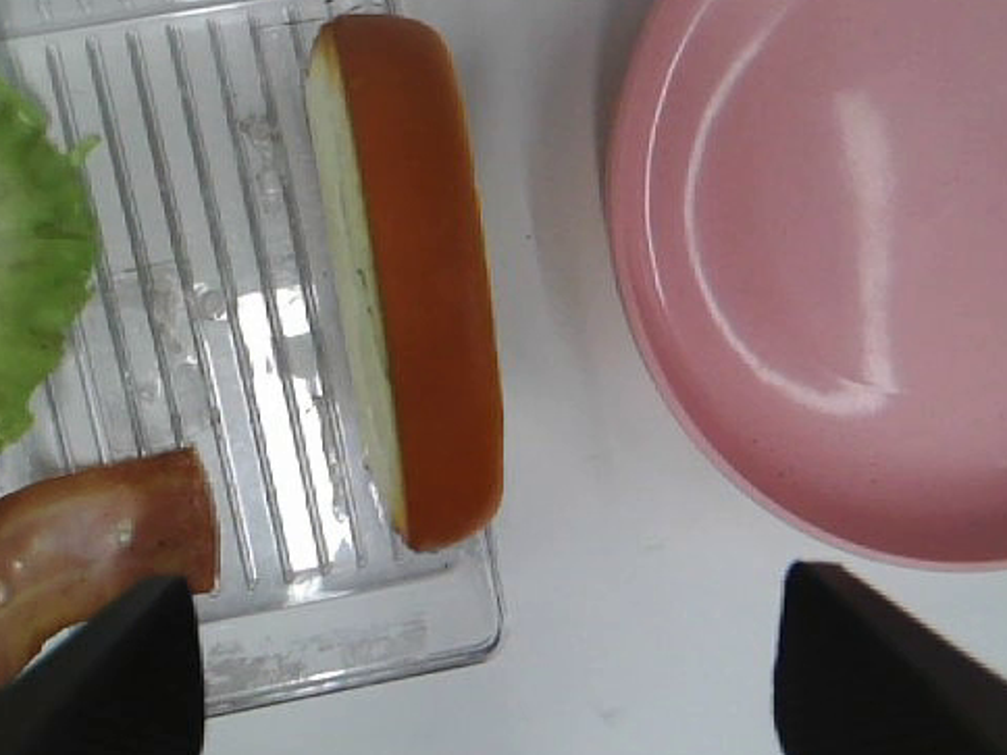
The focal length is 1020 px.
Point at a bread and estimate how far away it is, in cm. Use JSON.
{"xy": [415, 273], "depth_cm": 16.1}
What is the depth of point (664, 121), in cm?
29.0
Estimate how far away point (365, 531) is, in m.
0.307
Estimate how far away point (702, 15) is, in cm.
28.8
